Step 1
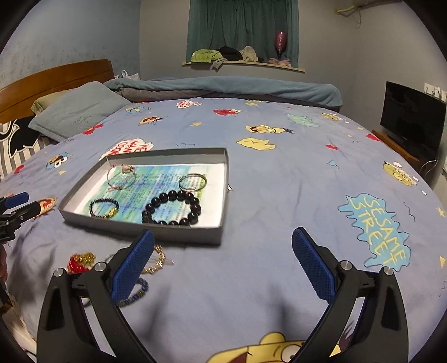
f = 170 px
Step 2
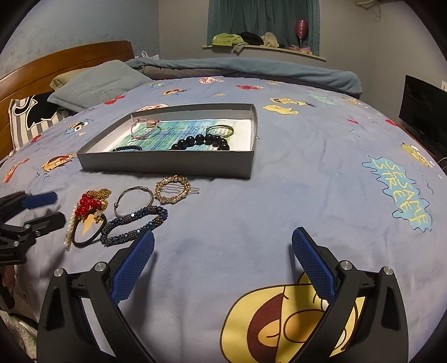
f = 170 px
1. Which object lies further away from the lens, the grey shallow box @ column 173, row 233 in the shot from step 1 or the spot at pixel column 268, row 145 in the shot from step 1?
spot at pixel column 268, row 145 in the shot from step 1
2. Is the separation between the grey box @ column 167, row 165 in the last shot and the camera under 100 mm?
no
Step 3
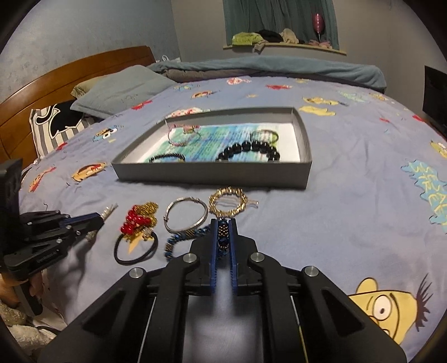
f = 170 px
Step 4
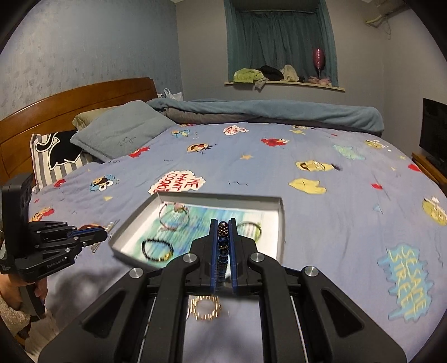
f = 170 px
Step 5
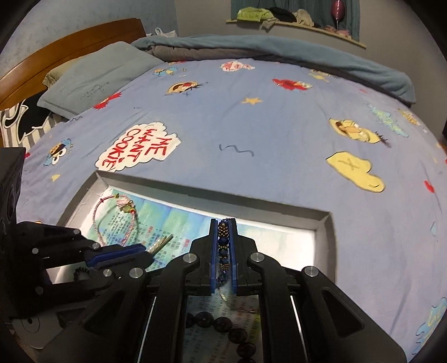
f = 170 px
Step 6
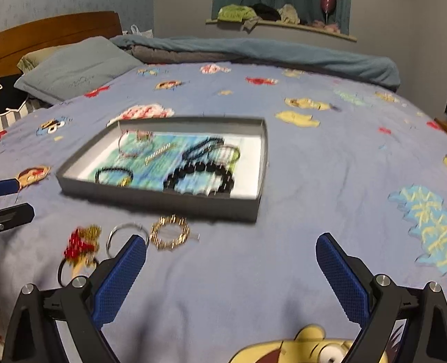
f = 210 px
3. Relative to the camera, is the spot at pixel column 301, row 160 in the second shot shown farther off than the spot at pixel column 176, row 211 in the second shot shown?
yes
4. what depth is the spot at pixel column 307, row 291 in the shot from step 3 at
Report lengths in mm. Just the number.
55
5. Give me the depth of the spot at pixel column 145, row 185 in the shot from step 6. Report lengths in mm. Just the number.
268
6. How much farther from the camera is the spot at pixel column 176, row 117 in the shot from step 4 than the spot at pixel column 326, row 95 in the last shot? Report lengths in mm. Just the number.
650
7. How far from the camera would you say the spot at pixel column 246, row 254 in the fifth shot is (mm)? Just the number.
85
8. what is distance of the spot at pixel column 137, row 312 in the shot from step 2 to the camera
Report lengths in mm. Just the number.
86
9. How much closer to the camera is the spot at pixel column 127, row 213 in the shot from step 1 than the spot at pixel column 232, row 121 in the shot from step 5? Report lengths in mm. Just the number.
64
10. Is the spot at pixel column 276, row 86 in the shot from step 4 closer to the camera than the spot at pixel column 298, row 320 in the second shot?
no
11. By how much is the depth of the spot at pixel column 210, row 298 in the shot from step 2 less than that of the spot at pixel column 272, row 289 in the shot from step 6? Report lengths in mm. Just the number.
57
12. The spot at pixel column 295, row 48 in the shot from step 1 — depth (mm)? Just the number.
1555
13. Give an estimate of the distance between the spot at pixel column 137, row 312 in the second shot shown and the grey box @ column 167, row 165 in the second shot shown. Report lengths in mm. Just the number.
158
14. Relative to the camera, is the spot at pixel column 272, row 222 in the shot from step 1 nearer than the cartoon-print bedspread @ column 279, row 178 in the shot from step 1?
yes
